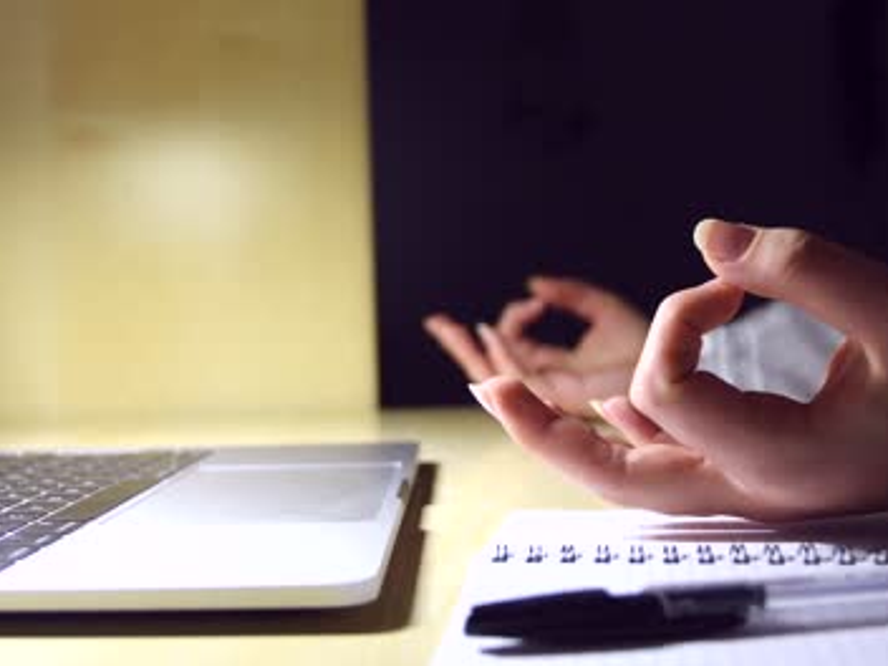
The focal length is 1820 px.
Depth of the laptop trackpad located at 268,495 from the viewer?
545 mm
